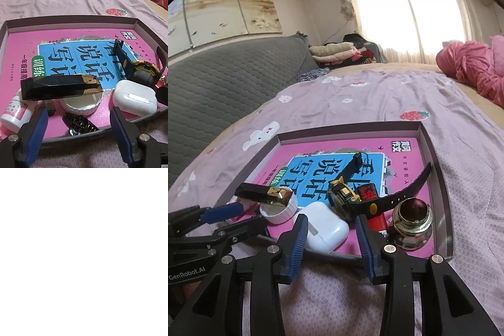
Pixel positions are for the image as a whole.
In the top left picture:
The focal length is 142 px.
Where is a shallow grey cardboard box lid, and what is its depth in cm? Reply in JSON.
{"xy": [8, 26], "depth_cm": 24.0}
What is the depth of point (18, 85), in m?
0.17
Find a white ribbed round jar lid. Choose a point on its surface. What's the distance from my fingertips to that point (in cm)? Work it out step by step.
Where the fingertips would meet: pixel (79, 110), depth: about 13.1 cm
White ribbed round jar lid: pixel (81, 102), depth: about 14.8 cm
Forward = object depth - fingertip depth = 14.8 - 13.1 = 1.7 cm
Right of the fingertips: about 0.2 cm
Down from the fingertips: about -0.4 cm
Total distance = sqrt(forward^2 + right^2 + down^2) = sqrt(1.7^2 + 0.2^2 + (-0.4)^2) = 1.8 cm
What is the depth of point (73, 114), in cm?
14.8
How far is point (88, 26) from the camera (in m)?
0.29
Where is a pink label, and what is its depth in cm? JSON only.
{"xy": [14, 112], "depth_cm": 11.8}
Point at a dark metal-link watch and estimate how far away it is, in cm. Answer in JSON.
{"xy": [80, 123], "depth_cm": 14.1}
